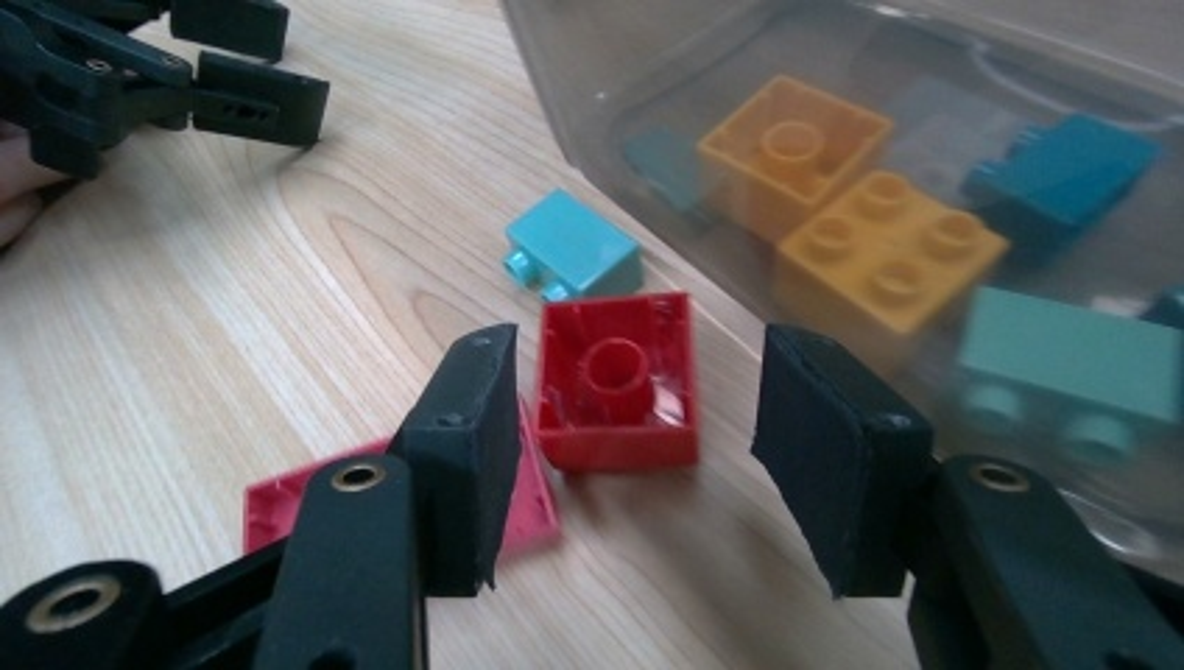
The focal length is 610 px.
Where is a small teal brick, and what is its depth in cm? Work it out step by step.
Location: (573, 244)
Edge pixels: (545, 298), (601, 215)
Apparent size = sqrt((601 - 545)^2 + (298 - 215)^2) = 100 px
Real size: about 2.6 cm
Distance from the camera = focal length * real size / apparent size = 610 * 2.6 / 100 = 15.9 cm
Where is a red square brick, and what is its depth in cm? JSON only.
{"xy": [618, 381], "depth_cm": 12.7}
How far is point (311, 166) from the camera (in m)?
0.212
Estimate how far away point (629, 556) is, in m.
0.122
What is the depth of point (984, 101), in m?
0.171
